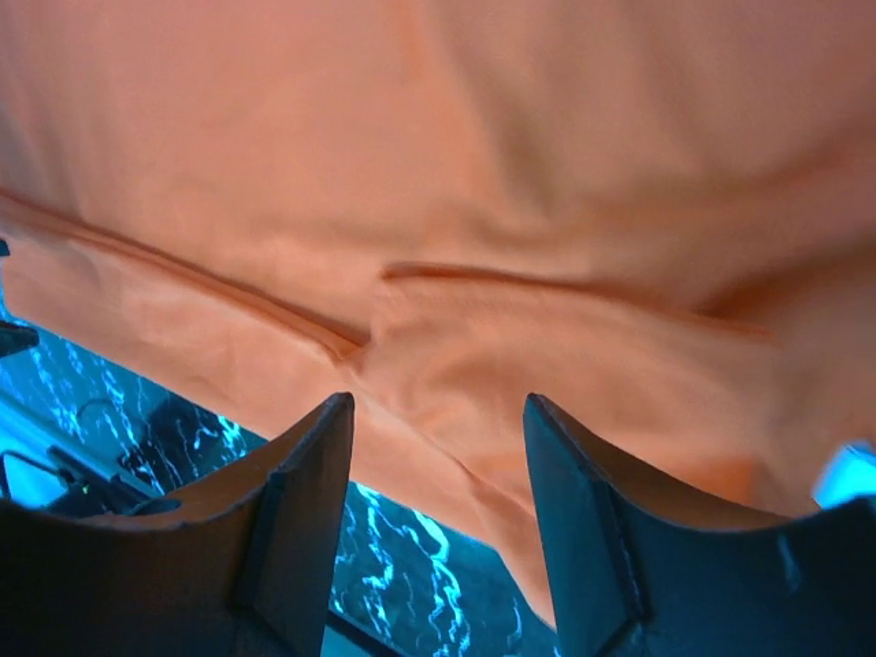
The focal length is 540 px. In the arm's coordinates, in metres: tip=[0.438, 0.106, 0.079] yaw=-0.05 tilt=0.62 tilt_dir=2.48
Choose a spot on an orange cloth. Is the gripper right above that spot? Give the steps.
Orange cloth: pixel (442, 208)
Where the gripper would land: (516, 321)
Error right in the image ≈ -0.035 m
Error up in the image ≈ 0.033 m
Image right, in the arm's axes = (cos(yaw), sin(yaw)) = (cos(-0.05), sin(-0.05)) = (0.999, -0.050)
Image up, in the arm's axes = (-sin(yaw), cos(yaw)) = (0.050, 0.999)
Move = error right × image right + error up × image up = -0.035 × (0.999, -0.050) + 0.033 × (0.050, 0.999) = (-0.033, 0.035) m
Target = tip + move = (0.438, 0.106) + (-0.033, 0.035) = (0.405, 0.141) m
Length of the move = √((-0.033)² + 0.035²) = 0.048 m
Lined up (within 0.02 m)? 0.048 ≥ 0.02, so no
